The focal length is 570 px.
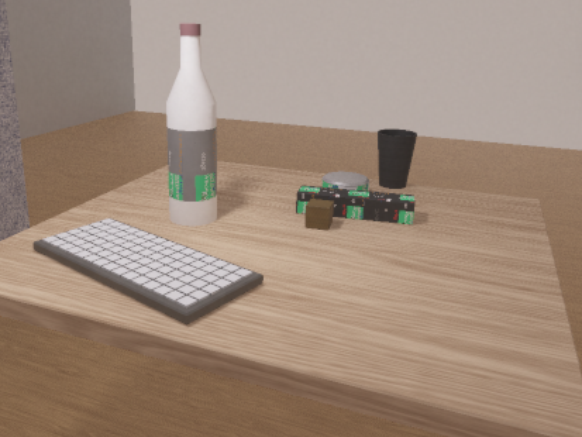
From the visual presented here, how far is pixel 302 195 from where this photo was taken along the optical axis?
93.9 cm

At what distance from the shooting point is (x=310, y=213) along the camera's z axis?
879 mm

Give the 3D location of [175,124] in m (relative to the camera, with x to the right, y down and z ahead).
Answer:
(-0.171, -0.139, 0.827)

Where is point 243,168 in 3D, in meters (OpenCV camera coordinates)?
(-0.103, -0.107, 1.208)

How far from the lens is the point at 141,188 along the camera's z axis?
1.051 metres

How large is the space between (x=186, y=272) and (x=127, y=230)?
0.168 metres

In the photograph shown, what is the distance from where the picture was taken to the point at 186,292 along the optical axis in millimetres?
636

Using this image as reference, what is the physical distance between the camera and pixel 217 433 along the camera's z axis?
4.987 ft

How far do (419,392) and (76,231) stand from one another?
0.514m

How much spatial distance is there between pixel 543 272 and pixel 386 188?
15.24 inches

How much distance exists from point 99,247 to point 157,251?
0.079 meters

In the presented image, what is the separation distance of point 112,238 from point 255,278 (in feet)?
0.738

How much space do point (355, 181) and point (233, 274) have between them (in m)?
0.404

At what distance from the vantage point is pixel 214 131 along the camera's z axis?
33.65 inches

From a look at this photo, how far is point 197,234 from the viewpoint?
84.5cm

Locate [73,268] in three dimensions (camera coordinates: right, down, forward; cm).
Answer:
(-27.7, 6.4, 71.1)

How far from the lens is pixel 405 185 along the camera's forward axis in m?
1.112

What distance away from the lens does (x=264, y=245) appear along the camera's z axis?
815mm
